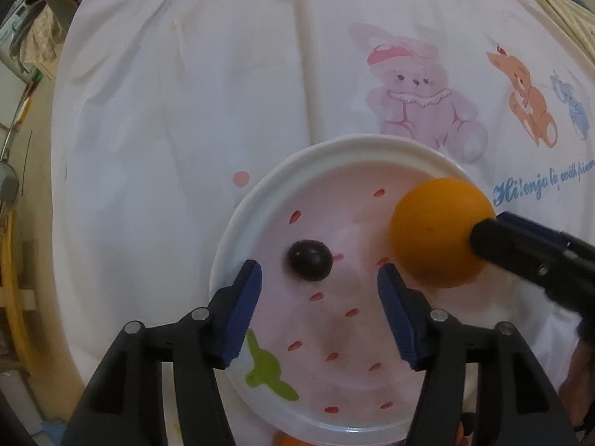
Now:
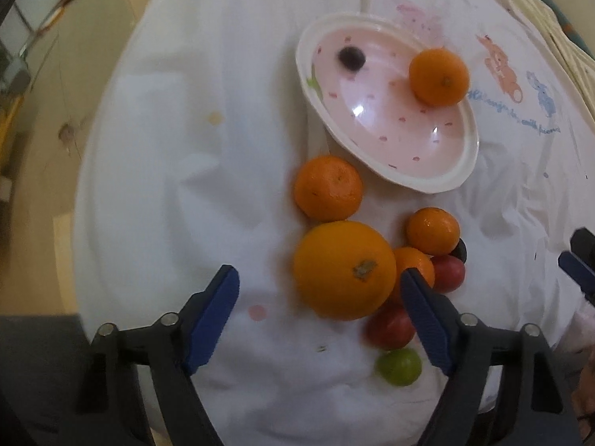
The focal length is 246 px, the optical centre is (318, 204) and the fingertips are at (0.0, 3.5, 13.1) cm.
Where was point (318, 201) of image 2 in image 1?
out of view
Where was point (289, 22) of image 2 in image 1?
[200, 222]
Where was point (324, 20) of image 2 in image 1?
[251, 201]
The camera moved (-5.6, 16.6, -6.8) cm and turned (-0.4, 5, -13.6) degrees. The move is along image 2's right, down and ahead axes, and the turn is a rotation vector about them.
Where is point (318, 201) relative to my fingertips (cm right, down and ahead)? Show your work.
Match in image 1: out of view, so can't triangulate
Estimated depth ≈ 14.9 cm
Right of the camera = (x − centre x) × depth ÷ focal length = (318 − 318) × 14.9 ÷ 246 = 0.0 cm
Down from the camera = (y − centre y) × depth ÷ focal length = (201 − 204) × 14.9 ÷ 246 = -0.2 cm
Offset = (right, down, depth) − fingertips = (0.0, -0.2, 14.9) − (0.0, 3.5, 13.1) = (0.0, -3.7, 1.8) cm
Between the fingers? no
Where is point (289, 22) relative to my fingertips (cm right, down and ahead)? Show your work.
Match in image 1: (200, 222)
Lens distortion: too large to triangulate
Estimated depth ≈ 18.9 cm
Right of the camera ≈ -2.8 cm
Down from the camera ≈ -17.7 cm
Offset = (right, down, depth) − fingertips = (-2.8, -17.7, 18.9) − (0.0, 3.5, 13.1) = (-2.8, -21.2, 5.8) cm
Between the fingers? no
